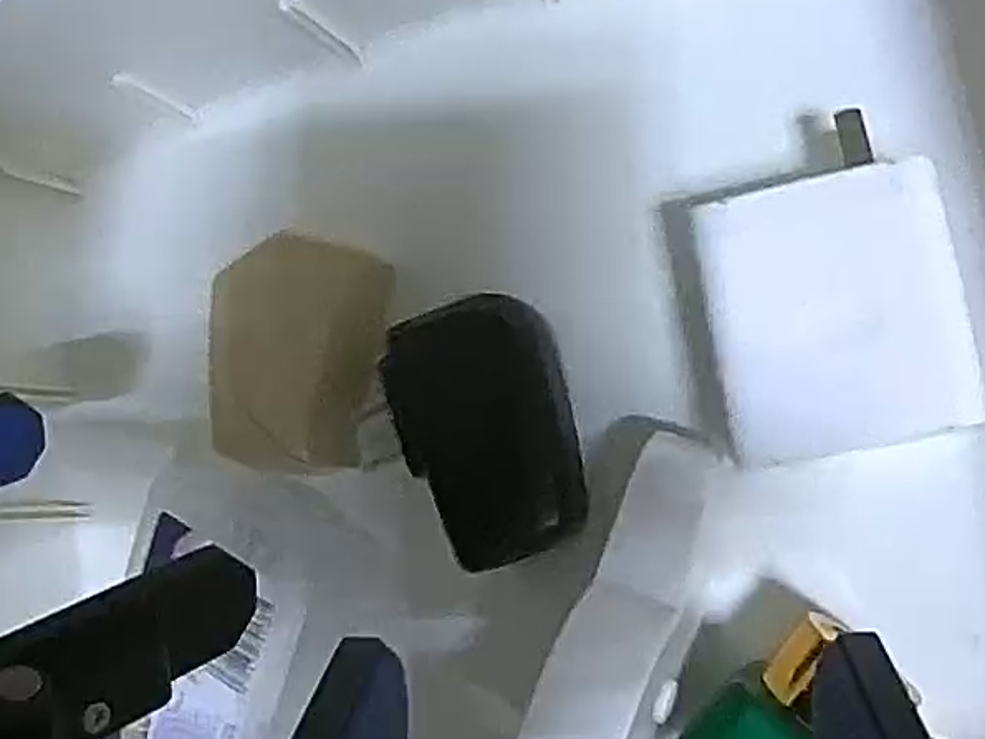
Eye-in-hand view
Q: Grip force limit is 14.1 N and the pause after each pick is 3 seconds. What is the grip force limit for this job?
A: 14.1 N
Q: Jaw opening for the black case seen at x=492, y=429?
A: 0.040 metres
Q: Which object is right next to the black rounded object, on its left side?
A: The tan angular block is next to it on the left.
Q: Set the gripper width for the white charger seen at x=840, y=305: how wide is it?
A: 0.050 metres
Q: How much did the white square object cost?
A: I can't tell its price from the photo.
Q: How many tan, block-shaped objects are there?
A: Just one.
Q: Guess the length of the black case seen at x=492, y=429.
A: 0.059 metres
